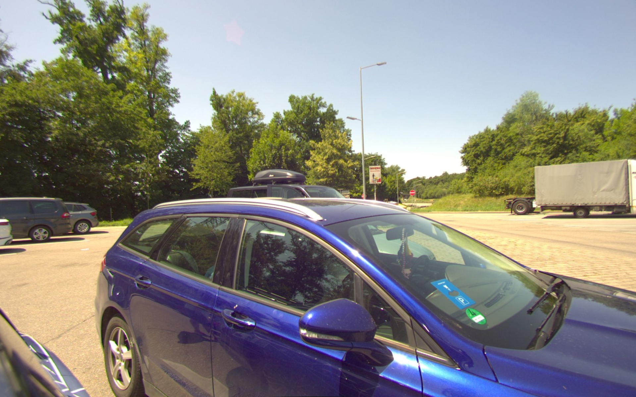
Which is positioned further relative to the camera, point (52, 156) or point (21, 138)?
point (52, 156)

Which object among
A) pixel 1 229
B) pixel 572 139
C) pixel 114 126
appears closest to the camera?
pixel 1 229

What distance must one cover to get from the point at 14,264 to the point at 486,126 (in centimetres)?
5263

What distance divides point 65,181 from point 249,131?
28522 millimetres

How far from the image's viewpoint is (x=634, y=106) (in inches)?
1394

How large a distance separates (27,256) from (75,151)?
2044cm

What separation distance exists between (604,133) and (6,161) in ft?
180

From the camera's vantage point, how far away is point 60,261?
857cm

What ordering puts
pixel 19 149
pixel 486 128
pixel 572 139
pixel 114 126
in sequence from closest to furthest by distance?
pixel 19 149 → pixel 114 126 → pixel 572 139 → pixel 486 128

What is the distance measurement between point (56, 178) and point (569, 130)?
4757 centimetres

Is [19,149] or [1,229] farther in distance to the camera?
[19,149]

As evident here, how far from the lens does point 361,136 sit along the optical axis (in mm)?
27179

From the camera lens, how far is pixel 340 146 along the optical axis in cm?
2441

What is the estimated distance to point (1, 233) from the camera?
9937mm

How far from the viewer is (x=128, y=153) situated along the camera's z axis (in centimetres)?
2722

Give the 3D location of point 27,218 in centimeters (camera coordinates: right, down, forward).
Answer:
(-1070, 77, 1241)

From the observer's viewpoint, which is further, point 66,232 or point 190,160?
point 190,160

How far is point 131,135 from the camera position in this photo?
30.7 m

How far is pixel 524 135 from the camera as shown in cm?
4307

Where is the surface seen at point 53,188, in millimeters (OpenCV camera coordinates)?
(-19571, -647, 24925)

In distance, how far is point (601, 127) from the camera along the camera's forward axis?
3887 centimetres

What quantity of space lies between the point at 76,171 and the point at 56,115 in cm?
570

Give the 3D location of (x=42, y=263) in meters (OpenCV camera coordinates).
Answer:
(-6.85, 1.63, 8.36)
